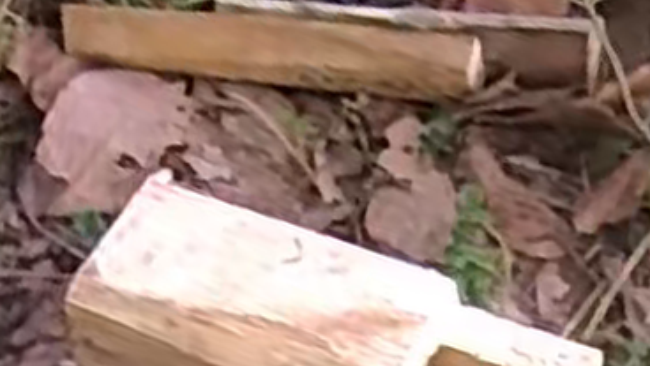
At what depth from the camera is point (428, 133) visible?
2.669ft

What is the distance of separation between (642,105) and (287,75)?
0.220 metres

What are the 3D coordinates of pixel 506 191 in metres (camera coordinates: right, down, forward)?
(0.106, 0.005, 0.792)

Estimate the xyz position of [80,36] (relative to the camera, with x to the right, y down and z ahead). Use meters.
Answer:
(-0.156, -0.093, 0.867)

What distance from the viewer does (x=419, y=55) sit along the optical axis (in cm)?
80.2

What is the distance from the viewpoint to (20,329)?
765mm

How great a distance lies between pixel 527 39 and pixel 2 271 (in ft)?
1.107

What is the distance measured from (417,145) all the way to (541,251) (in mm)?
98

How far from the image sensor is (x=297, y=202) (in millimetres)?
808

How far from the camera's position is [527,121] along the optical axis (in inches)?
31.84

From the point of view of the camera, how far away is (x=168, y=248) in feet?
2.333

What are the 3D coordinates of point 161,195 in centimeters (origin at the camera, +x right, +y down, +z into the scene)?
(-8.9, 0.7, 73.8)

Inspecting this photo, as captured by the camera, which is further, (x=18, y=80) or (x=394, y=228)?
(x=18, y=80)

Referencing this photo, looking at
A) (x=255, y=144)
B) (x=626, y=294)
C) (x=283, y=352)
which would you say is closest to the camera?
(x=283, y=352)

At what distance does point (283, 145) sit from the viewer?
827mm

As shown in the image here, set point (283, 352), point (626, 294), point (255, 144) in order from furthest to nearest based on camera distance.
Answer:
point (255, 144), point (626, 294), point (283, 352)

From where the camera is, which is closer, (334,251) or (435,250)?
(334,251)

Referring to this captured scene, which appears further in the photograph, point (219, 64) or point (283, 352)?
point (219, 64)

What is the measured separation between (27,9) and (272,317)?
307 millimetres

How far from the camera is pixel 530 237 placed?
2.553 ft

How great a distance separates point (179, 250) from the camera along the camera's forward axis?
2.328 feet

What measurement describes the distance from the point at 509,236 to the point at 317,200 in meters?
0.116

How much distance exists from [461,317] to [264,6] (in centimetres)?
25.9
